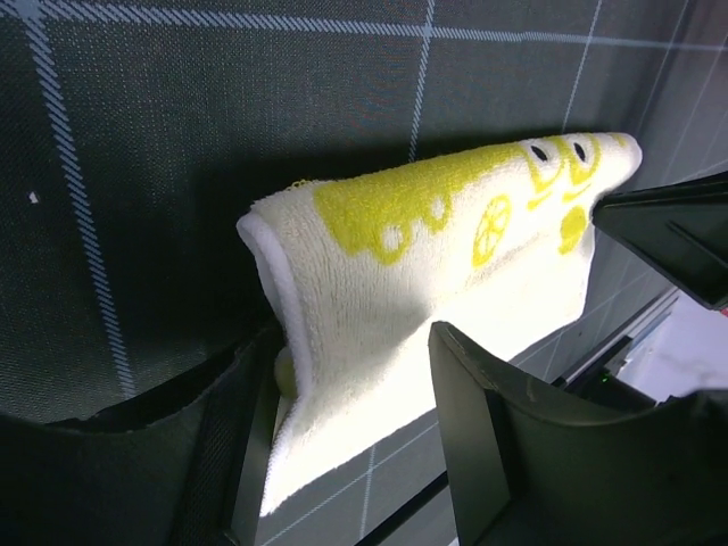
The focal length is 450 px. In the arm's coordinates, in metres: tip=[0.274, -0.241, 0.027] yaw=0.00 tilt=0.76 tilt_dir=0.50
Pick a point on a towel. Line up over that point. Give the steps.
Towel: pixel (473, 239)
Spot straight below the gripper: (355, 330)
Offset right in the picture: about 0.052 m
Offset up in the picture: about 0.020 m
Picture right, in the arm's axes = (cos(yaw), sin(yaw)) = (cos(0.00), sin(0.00)) = (1.000, 0.000)
Picture up, in the arm's axes = (-sin(yaw), cos(yaw)) = (0.000, 1.000)
Move = offset right * picture right + offset up * picture up = 0.052 * (1.000, 0.000) + 0.020 * (0.000, 1.000) = (0.052, 0.020) m
Goal = tip + move = (0.274, -0.241) + (0.052, 0.020) = (0.326, -0.221) m
Length of the move = sqrt(0.052^2 + 0.020^2) = 0.056 m
Already lined up (within 0.02 m)? 0.056 >= 0.02, so no
